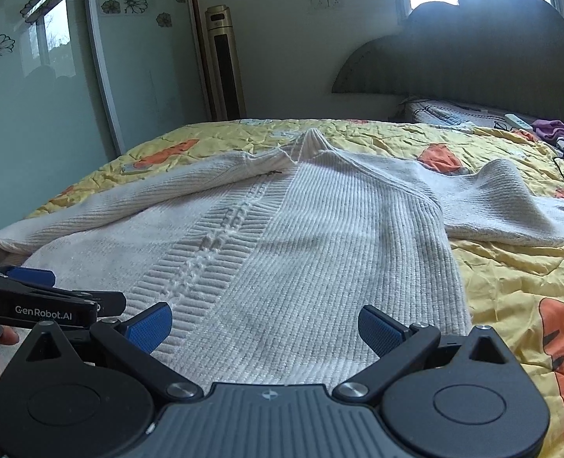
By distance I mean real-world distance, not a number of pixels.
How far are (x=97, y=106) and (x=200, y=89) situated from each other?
0.752m

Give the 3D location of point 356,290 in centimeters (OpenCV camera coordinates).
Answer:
(6.0, 4.9, 22.6)

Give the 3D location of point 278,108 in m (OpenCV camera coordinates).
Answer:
(-0.017, -0.666, 1.513)

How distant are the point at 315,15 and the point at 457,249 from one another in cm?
148.1

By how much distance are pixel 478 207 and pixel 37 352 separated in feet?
1.370

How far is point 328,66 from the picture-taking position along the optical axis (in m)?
1.353

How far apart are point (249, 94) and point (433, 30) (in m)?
1.090

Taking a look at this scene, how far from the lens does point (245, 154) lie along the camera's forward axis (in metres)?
0.418

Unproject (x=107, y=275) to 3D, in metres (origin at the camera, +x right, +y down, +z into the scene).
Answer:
(-0.186, 0.049, 0.270)

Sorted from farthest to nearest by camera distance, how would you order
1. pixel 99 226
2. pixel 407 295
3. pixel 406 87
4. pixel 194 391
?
pixel 406 87 → pixel 99 226 → pixel 407 295 → pixel 194 391

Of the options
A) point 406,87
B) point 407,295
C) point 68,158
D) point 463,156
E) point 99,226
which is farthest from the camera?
point 406,87

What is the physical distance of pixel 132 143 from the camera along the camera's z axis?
1.113 metres

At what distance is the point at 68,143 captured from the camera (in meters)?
0.836

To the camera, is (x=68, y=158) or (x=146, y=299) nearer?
(x=146, y=299)

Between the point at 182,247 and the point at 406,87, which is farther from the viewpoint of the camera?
the point at 406,87

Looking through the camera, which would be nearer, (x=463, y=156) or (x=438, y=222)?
(x=438, y=222)

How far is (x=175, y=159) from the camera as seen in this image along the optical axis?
60.6 centimetres

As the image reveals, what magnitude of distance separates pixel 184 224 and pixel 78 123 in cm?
92.9

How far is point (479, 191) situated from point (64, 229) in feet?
1.908

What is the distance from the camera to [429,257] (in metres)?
0.236

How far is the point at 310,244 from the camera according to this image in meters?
0.277

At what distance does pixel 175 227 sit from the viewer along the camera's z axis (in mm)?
333

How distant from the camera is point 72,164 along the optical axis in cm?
87.3
